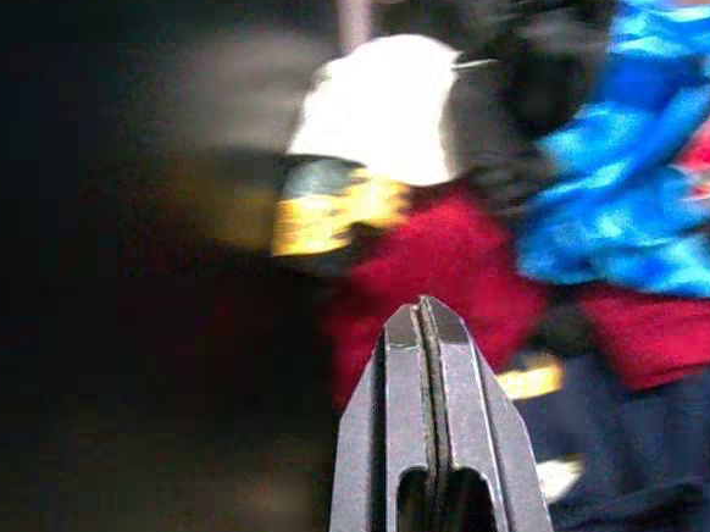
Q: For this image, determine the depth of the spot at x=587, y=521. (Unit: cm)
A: It's about 25.6 cm away.
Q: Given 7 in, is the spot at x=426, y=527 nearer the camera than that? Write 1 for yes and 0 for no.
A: 1
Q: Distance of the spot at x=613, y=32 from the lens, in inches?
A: The camera is 9.7 in from the spot at x=613, y=32.
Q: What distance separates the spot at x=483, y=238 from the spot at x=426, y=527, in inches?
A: Estimated: 7.7 in.
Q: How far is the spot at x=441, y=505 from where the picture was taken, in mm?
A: Roughly 72 mm from the viewpoint.
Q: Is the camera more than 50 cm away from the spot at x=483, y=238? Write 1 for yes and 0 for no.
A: 0
